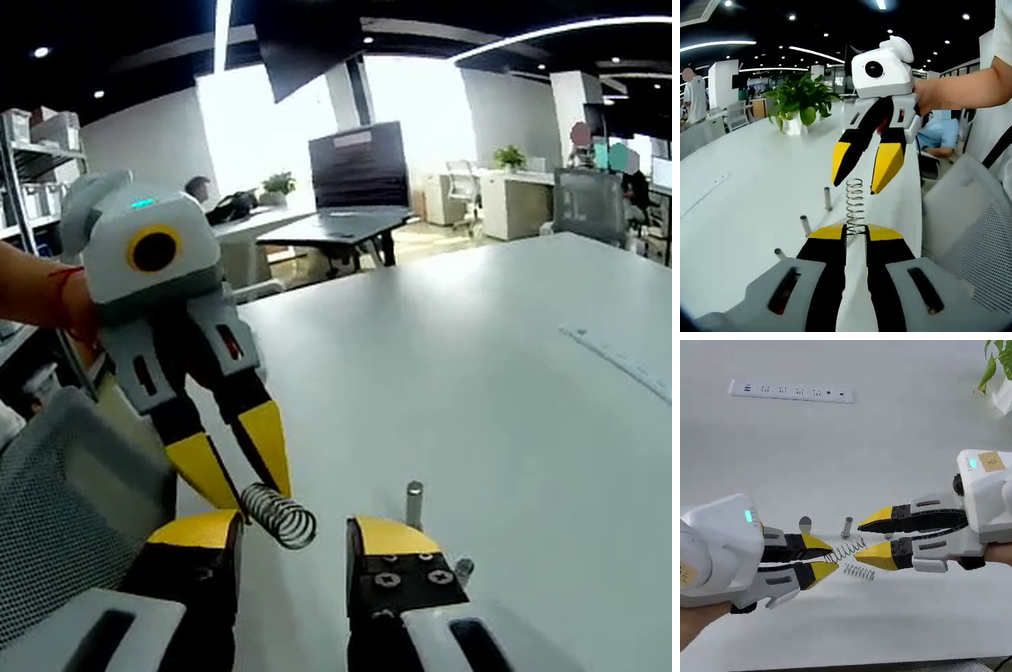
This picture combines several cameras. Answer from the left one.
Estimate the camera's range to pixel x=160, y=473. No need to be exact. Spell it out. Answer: Thirty-four centimetres
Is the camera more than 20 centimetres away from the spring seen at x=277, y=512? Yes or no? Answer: No
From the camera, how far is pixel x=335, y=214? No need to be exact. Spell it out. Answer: One hundred four centimetres
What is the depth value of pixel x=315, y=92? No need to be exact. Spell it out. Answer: Three hundred sixty-four centimetres
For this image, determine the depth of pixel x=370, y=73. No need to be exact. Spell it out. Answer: Three hundred seventy-one centimetres
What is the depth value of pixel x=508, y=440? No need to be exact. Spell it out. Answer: Thirty-two centimetres
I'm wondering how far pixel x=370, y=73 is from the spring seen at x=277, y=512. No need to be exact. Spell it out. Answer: Four hundred ninety-eight centimetres
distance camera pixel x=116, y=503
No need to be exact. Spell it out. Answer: Twenty-seven centimetres
